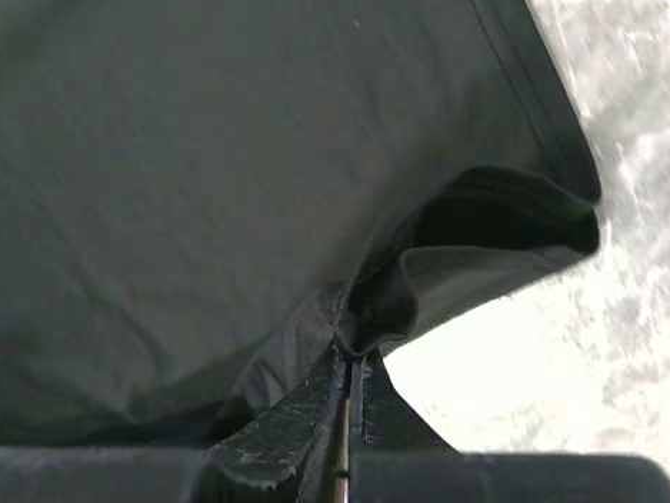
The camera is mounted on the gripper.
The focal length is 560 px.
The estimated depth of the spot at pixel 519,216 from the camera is 22 cm.
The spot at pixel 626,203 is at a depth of 22 cm.
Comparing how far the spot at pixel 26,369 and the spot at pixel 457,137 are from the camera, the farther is the spot at pixel 26,369.
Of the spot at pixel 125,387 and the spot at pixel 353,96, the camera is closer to the spot at pixel 353,96.
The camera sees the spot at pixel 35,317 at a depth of 36 cm.
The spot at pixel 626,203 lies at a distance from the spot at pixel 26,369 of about 37 cm.
